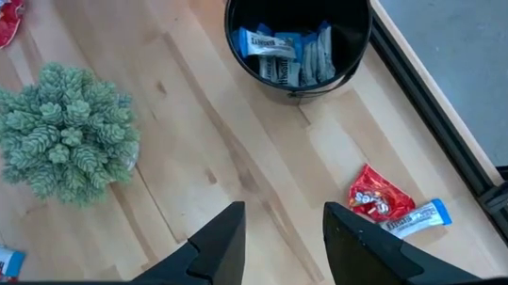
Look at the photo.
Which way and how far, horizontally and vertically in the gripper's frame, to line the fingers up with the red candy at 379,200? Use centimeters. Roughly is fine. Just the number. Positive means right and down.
13, 12
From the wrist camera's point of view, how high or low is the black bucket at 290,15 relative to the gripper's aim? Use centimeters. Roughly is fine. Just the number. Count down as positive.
-10
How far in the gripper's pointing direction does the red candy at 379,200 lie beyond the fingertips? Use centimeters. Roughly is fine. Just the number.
24
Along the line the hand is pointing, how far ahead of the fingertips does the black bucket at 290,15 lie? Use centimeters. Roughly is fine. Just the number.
34
